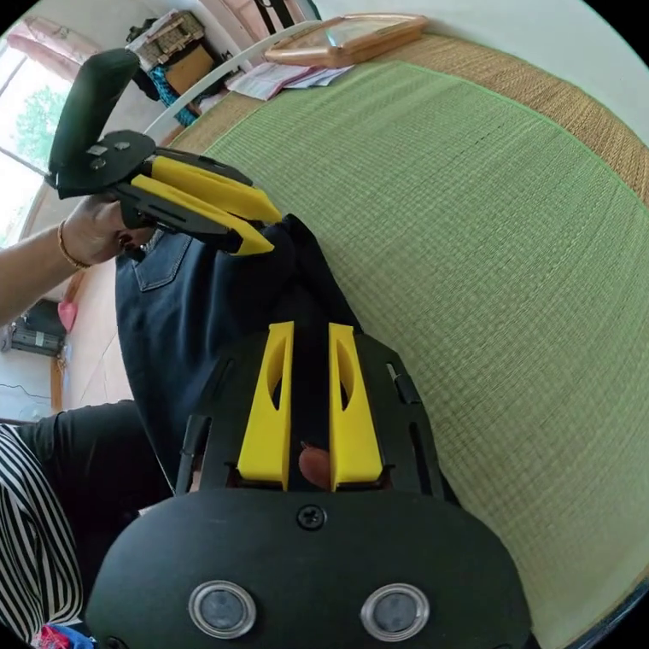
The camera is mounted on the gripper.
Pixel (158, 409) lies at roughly 38 cm from the camera.
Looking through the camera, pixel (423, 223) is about 34 cm away.
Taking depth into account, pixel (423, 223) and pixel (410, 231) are 3 cm apart.
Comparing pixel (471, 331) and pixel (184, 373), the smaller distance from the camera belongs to pixel (471, 331).
